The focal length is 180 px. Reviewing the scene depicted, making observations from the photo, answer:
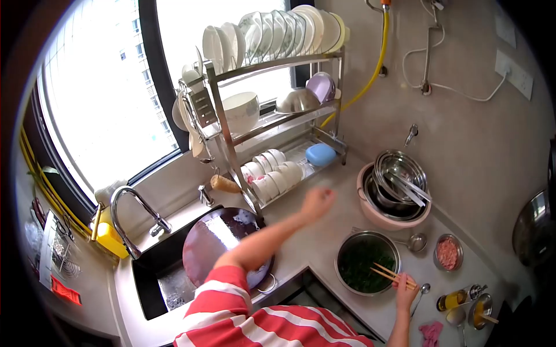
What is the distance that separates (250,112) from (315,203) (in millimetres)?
337

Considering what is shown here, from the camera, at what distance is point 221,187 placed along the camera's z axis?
0.690 meters

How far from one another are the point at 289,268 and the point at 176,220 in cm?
57.5

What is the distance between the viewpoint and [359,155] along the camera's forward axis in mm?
844

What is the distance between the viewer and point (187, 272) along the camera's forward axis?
1.716ft

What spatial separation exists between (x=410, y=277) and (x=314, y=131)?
34.59 inches

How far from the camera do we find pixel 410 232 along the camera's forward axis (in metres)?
0.587

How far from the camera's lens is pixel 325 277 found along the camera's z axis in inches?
21.15

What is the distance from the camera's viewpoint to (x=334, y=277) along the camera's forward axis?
1.752 ft

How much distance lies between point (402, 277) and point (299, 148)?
0.813m

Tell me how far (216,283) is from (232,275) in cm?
3.9

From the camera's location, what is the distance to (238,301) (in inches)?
8.63

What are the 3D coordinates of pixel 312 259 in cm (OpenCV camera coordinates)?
(8.5, 27.7, 58.5)

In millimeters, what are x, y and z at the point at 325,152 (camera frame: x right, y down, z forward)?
(181, -140, 844)

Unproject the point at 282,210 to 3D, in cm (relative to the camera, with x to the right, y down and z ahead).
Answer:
(-2.6, 12.8, 75.7)

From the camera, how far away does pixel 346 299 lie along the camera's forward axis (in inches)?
18.39

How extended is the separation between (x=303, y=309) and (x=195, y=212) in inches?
26.65

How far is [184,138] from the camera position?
24.62 inches
